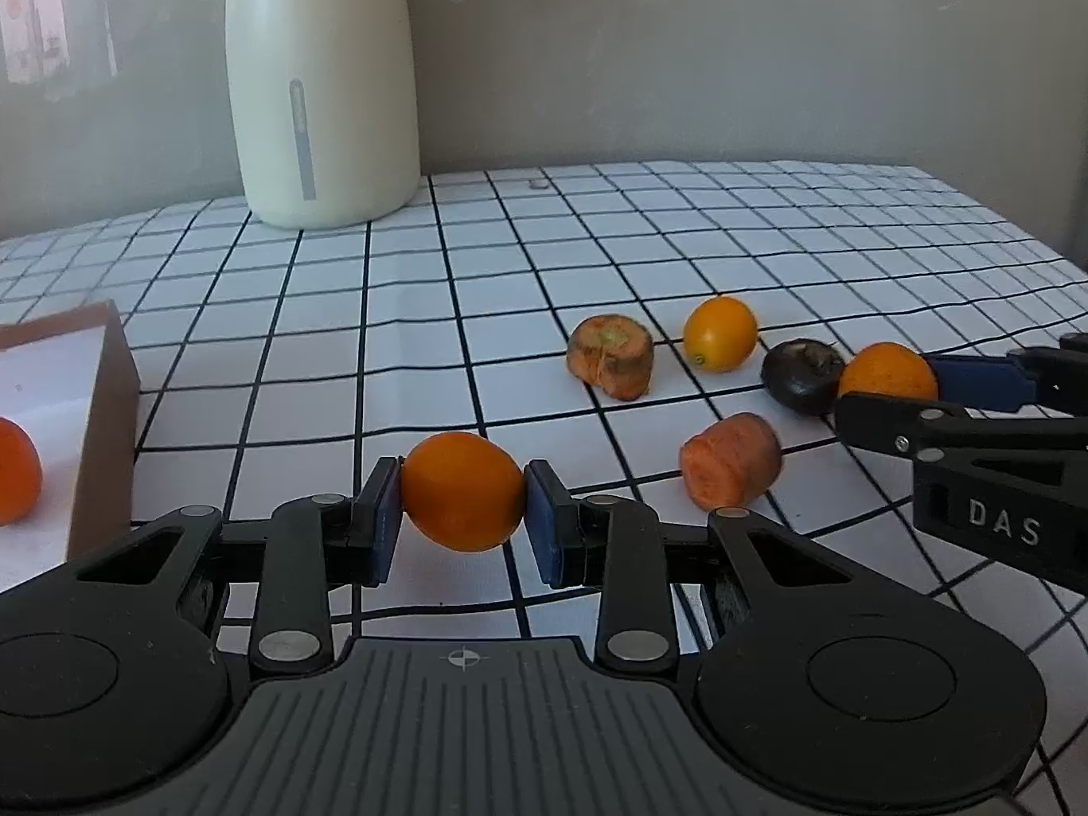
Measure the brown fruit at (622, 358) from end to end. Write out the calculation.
Real size ≈ 3.6 cm
Edges: (573, 331), (651, 374)
Apparent size = √((651 − 573)² + (374 − 331)²) = 89 px
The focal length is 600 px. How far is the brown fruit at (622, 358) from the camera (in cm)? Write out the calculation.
Depth = focal length × real size / apparent size = 600 × 3.6 / 89 = 24.3 cm
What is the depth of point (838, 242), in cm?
36.7
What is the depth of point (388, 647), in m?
0.061
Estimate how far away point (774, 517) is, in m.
0.180
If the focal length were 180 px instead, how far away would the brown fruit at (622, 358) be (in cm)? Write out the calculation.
Depth = focal length × real size / apparent size = 180 × 3.6 / 89 = 7.3 cm
